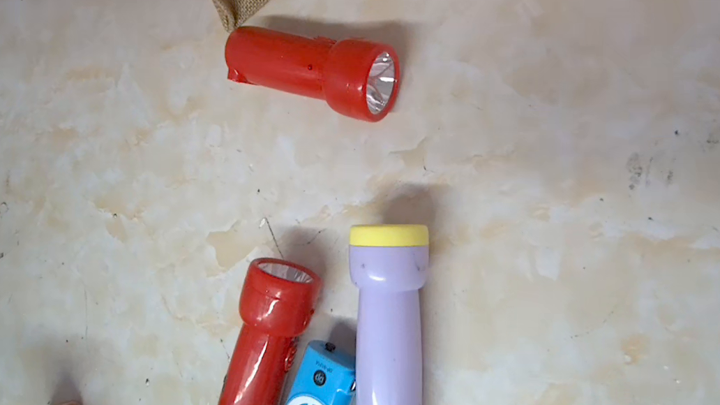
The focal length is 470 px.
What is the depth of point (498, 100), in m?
0.285
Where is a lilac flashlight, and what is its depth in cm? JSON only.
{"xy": [388, 250], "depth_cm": 25.1}
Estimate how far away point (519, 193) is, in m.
0.274
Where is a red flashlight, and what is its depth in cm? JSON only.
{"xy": [282, 288], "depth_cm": 27.2}
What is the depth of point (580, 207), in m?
0.261
